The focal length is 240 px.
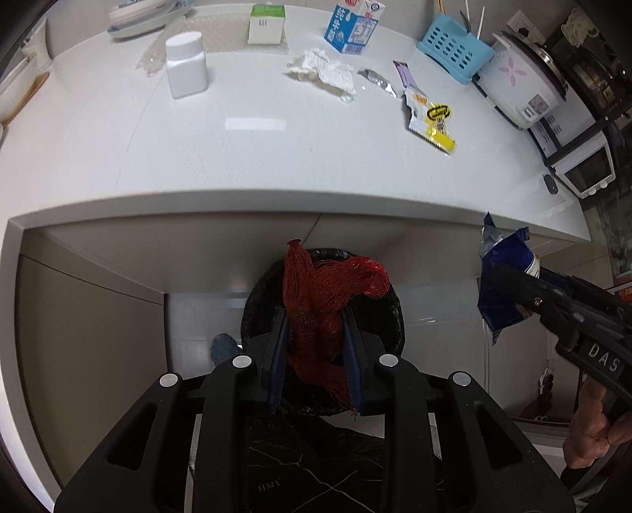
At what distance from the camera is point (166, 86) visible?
0.614 ft

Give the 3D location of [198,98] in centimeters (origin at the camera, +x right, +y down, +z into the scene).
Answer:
(-12.0, -16.9, 19.1)

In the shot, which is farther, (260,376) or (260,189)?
(260,189)

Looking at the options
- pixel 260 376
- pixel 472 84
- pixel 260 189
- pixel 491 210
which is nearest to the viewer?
pixel 260 376

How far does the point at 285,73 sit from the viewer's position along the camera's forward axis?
0.747 ft

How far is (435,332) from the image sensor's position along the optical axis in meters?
1.14

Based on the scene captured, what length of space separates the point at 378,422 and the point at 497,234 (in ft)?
3.61

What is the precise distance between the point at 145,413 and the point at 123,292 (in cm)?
61.8

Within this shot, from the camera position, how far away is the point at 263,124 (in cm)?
19.8

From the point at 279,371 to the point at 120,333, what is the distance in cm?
59.5

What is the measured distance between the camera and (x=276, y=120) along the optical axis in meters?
0.20

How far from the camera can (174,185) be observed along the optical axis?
16.4 centimetres

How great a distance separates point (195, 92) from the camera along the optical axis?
19.1cm

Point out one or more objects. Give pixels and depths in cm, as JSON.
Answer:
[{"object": "black bin", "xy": [391, 312], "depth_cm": 42.0}]

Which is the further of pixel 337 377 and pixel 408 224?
pixel 408 224

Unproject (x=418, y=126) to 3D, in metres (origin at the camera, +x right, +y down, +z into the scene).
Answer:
(0.124, -0.158, 0.237)

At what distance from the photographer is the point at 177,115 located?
0.592 ft

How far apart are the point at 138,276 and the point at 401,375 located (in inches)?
25.30
